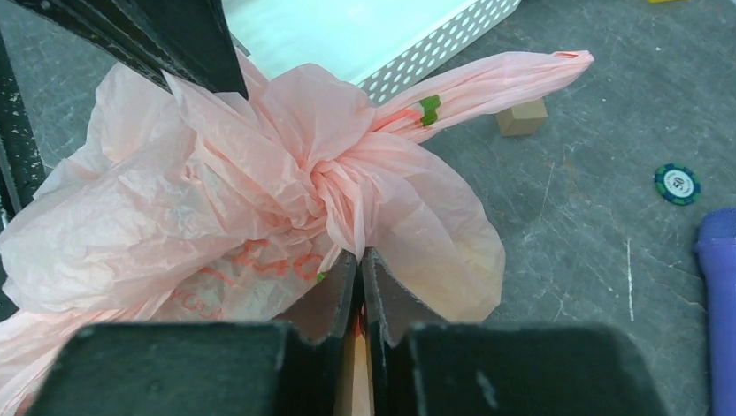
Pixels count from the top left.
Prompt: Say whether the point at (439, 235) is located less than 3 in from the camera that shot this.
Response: No

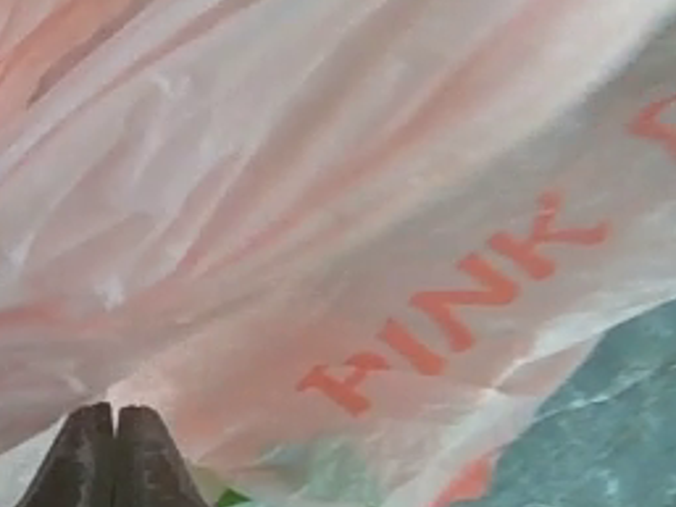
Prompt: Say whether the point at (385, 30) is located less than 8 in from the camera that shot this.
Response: Yes

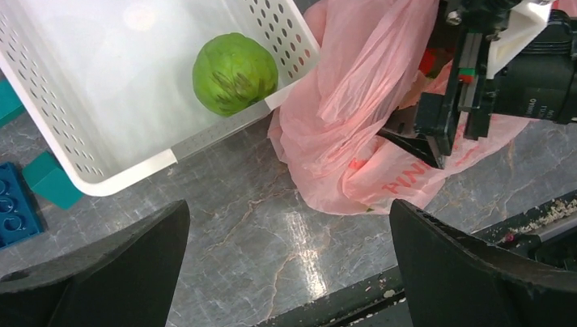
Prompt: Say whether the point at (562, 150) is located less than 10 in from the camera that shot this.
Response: No

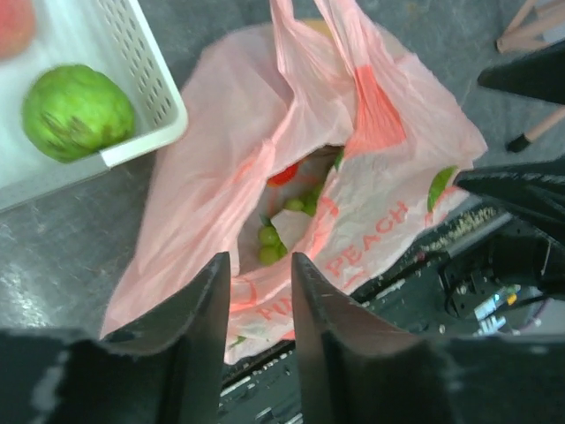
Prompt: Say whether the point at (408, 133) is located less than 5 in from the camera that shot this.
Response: No

